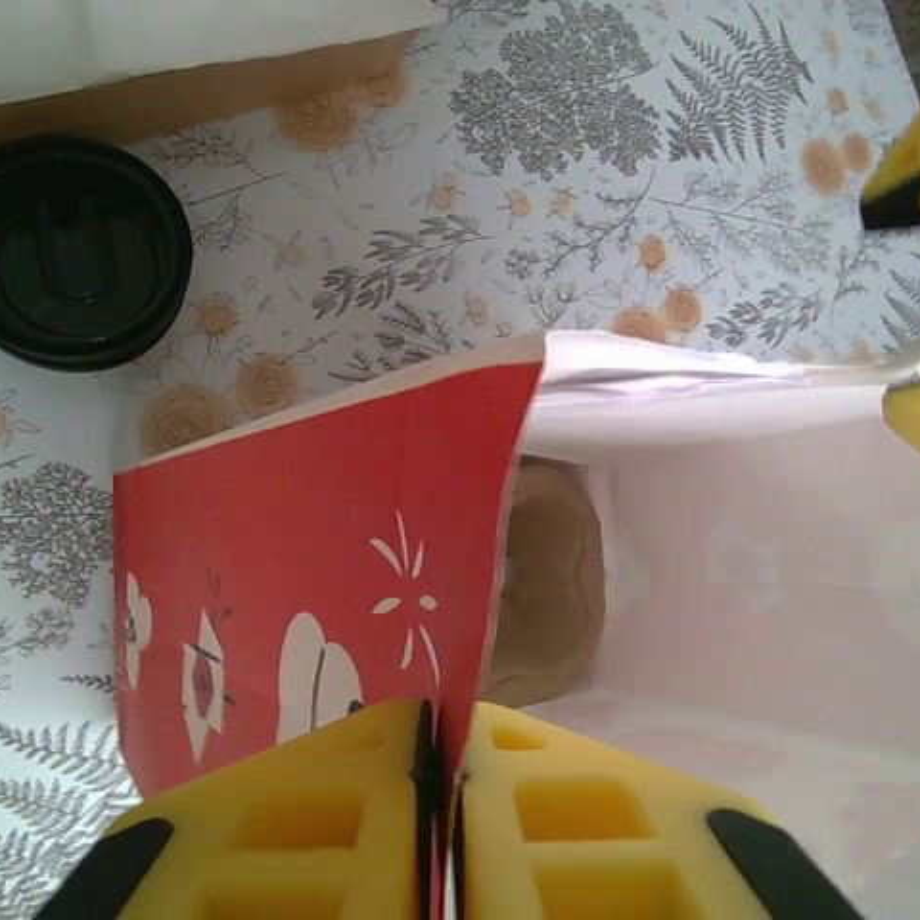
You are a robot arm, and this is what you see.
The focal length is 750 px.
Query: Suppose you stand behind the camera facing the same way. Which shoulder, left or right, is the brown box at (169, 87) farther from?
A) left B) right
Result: B)
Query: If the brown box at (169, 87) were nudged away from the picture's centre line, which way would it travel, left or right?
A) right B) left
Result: B)
